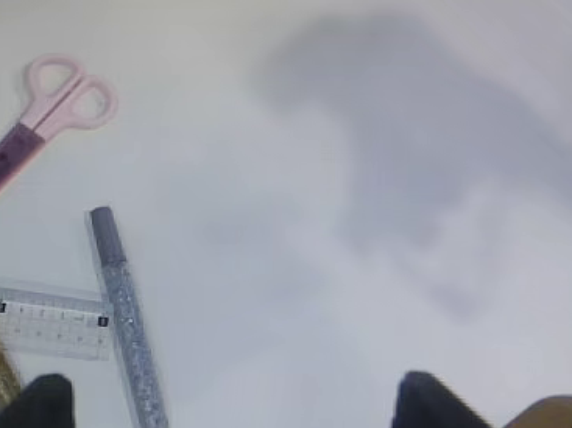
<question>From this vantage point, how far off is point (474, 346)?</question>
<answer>0.460 meters</answer>
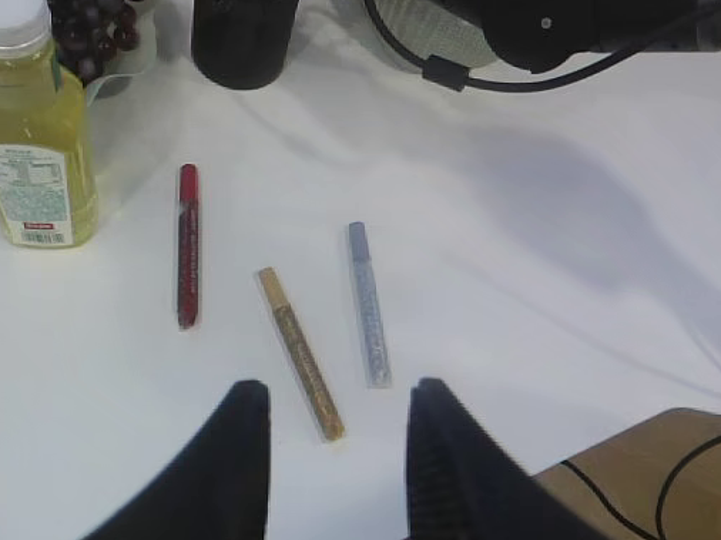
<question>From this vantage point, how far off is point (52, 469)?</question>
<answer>0.422 meters</answer>
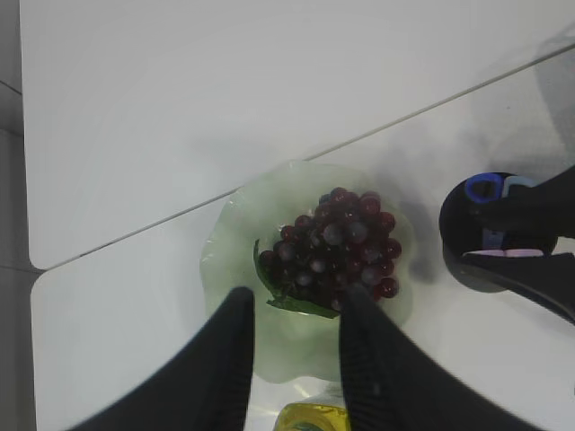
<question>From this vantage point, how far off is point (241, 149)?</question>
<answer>0.565 meters</answer>
